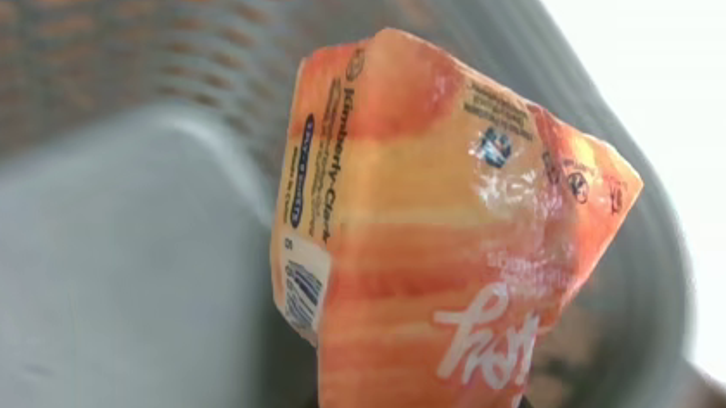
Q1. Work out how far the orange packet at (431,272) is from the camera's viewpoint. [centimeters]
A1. Estimated at 6.7cm.

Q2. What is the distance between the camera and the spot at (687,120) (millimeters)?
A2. Around 472mm.

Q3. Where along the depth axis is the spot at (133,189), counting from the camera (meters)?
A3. Roughly 0.375m from the viewpoint.

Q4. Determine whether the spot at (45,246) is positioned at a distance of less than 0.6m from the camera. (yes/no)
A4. yes

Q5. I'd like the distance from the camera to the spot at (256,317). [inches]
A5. It's roughly 14.9in from the lens.

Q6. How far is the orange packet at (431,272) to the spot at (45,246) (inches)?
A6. roughly 13.4in

